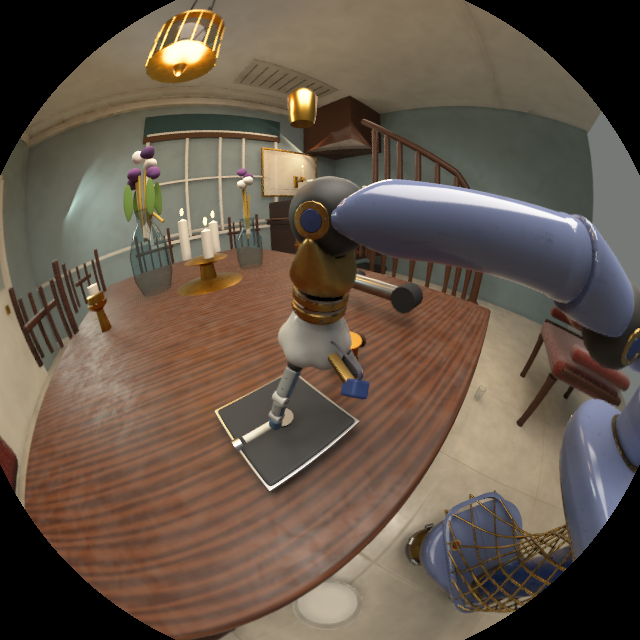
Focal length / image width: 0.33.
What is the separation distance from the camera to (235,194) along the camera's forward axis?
9.979 ft

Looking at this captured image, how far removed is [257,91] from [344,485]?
4553 millimetres

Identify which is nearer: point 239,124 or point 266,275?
point 266,275

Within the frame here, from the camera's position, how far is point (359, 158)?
12.065 feet

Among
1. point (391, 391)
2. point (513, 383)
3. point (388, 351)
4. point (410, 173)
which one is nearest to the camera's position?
point (391, 391)

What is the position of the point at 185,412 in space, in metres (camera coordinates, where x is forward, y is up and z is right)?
(0.338, -0.186, -0.271)

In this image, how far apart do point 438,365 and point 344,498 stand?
1.266 feet

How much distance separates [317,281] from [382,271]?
3599mm

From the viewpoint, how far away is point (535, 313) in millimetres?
2228

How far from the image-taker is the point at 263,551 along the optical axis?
5.59 inches

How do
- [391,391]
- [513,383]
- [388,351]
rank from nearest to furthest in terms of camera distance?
[391,391] → [388,351] → [513,383]

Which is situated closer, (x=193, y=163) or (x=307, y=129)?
(x=193, y=163)

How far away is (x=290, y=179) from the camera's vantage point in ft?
11.716

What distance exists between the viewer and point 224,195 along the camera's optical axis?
2918mm

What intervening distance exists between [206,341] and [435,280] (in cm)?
403.5

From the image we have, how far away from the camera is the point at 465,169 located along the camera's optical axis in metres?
2.321

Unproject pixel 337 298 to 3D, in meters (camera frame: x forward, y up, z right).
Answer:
(0.202, 0.021, 0.017)

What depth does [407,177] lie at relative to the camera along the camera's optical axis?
124.71 inches

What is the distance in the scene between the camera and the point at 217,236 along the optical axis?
1.076m

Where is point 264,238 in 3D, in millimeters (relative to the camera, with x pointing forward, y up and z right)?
(3793, 1578, -1074)

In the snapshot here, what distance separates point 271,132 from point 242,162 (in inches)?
36.28

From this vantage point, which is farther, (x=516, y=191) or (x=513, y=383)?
(x=516, y=191)

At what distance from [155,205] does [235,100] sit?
340.6cm
